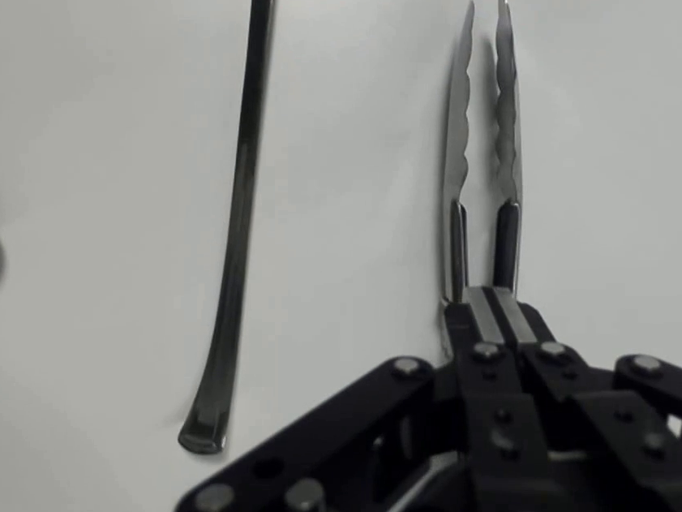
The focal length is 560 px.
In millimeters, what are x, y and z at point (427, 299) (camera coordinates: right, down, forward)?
(36, 18, 225)

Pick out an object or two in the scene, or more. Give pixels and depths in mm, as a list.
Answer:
- long thin metal handle [242,207]: 221 mm

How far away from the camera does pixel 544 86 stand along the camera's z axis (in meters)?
0.23

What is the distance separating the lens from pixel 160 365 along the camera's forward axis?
0.22 metres

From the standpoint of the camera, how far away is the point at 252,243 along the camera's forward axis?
222mm

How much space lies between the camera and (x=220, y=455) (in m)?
0.22

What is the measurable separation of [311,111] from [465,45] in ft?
0.23

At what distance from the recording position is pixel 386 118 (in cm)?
22.3

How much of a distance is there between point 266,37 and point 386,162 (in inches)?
2.62

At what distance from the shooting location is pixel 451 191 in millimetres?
222

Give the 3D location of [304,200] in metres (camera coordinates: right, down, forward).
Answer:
(-0.014, -0.022, 0.222)

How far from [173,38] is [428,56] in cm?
10.0

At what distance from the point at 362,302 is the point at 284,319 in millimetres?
32

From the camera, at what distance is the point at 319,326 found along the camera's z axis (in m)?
0.22

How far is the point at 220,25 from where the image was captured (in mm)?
220
